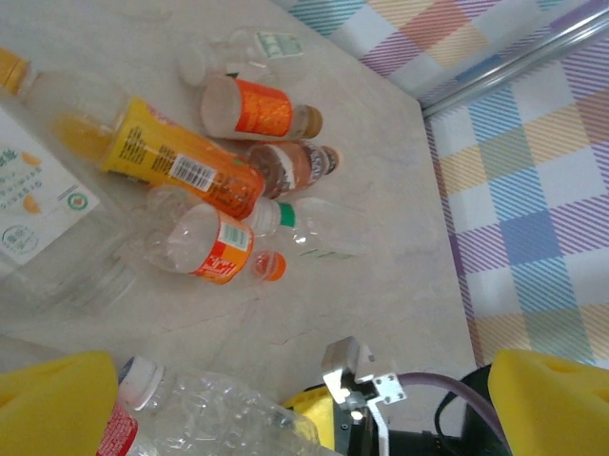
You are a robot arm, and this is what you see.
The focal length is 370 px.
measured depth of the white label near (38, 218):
0.215 meters
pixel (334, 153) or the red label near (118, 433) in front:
The red label near (118, 433)
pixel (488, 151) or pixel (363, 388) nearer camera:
Pixel (363, 388)
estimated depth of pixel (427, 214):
0.691 meters
